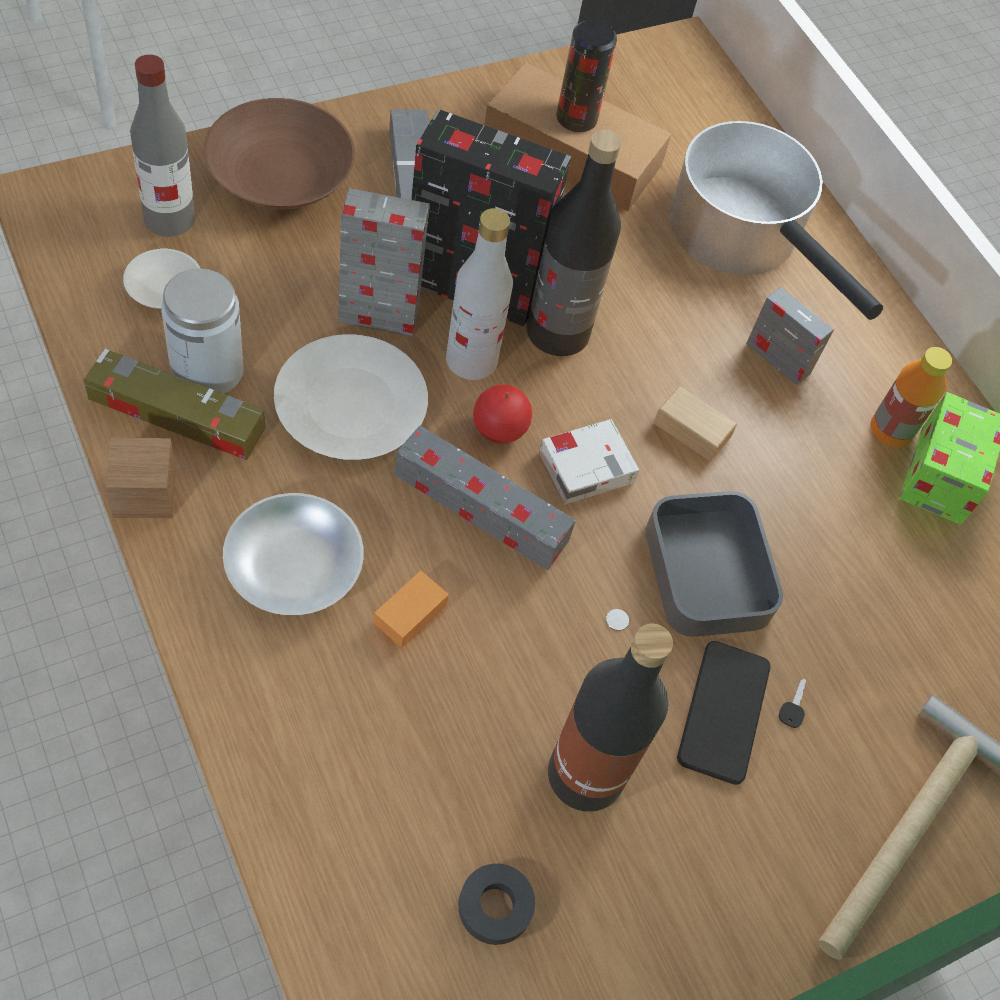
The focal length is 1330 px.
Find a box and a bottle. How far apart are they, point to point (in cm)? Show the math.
Box: pixel (381, 261), depth ≈ 144.1 cm
Bottle: pixel (612, 723), depth ≈ 110.8 cm
Difference across the image ≈ 49.5 cm
Depth difference = 144.1 - 110.8 = 33.3 cm
Distance = sqrt(difference across the image^2 + depth difference^2) = sqrt(49.5^2 + 33.3^2) = 59.7 cm
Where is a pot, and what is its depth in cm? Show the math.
Pixel: (756, 191)
Opposite edges: (772, 269), (809, 153)
Span in pixels = sqrt((809 - 772)^2 + (269 - 153)^2) = 122 px
Physical span ≈ 15.2 cm
Distance from the camera = focal length * physical span / span in pixels = 1330 * 15.2 / 122 = 165.7 cm
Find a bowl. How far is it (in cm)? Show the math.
Pixel: (279, 153)
Opposite edges: (204, 153), (354, 153)
Span in pixels = 354 - 204 = 150 px
Physical span ≈ 18.0 cm
Distance from the camera = focal length * physical span / span in pixels = 1330 * 18.0 / 150 = 159.6 cm
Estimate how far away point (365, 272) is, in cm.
146.0
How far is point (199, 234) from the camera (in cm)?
158.4
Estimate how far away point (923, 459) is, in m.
1.460
